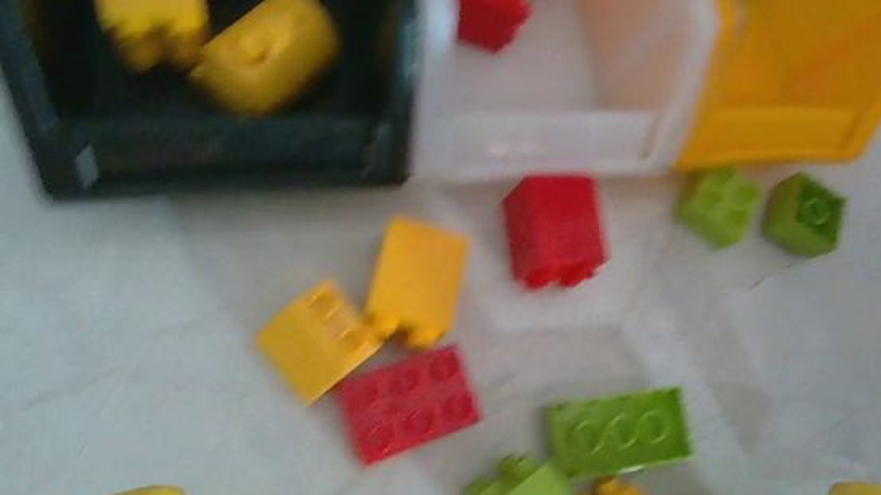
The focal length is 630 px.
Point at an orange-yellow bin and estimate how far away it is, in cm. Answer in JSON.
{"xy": [813, 58], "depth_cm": 33.6}
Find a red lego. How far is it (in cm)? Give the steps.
Pixel: (402, 406)
Opposite edges: (348, 426), (468, 383)
Size in pixels = √((468 - 348)² + (426 - 383)²) = 127 px
Actual size ≈ 4.7 cm
Depth = focal length × actual size / size in pixels = 630 × 4.7 / 127 = 23.3 cm
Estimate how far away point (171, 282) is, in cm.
23.0
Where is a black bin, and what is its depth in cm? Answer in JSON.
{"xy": [112, 129], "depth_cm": 19.4}
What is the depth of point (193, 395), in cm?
22.4
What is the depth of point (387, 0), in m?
0.207
